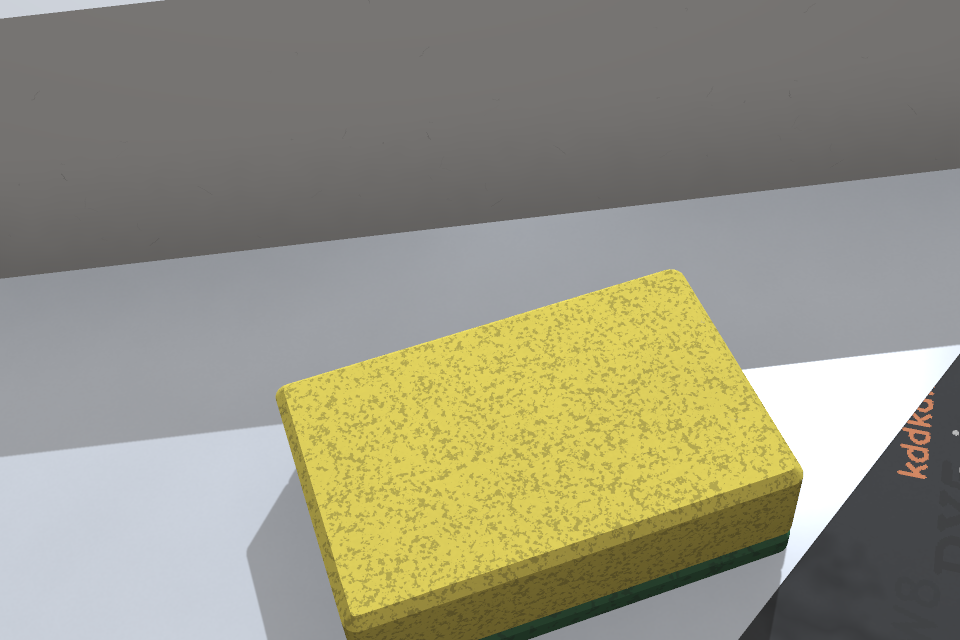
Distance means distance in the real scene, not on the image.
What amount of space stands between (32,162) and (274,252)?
0.061 m

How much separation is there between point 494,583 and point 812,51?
5.68 inches

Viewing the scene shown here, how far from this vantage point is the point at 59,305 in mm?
309

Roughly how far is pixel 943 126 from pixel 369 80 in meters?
0.140

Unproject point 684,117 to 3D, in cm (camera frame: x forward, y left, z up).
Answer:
(29.8, -4.8, 4.8)

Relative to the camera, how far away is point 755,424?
240 millimetres

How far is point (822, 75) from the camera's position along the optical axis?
29.2 centimetres

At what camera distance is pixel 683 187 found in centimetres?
31.5

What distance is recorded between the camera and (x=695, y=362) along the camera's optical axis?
0.821 ft

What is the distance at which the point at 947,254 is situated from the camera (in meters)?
0.301

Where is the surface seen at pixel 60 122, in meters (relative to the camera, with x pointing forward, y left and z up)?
(0.281, 0.093, 0.044)

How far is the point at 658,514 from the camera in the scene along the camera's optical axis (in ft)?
0.749

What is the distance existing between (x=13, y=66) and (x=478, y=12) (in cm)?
9.9

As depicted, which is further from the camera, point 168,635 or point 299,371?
point 299,371

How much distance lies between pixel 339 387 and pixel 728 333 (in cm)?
9.4

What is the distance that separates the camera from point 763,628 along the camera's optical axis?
24.3cm

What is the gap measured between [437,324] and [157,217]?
0.073 metres

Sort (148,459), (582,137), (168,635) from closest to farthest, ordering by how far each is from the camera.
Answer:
(168,635), (148,459), (582,137)

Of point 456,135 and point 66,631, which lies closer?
point 66,631

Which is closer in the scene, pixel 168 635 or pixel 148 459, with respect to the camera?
pixel 168 635

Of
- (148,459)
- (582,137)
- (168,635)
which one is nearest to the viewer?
(168,635)

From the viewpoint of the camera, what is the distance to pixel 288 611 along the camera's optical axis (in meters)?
0.251

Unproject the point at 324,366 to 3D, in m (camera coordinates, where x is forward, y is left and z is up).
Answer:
(0.291, 0.036, -0.011)
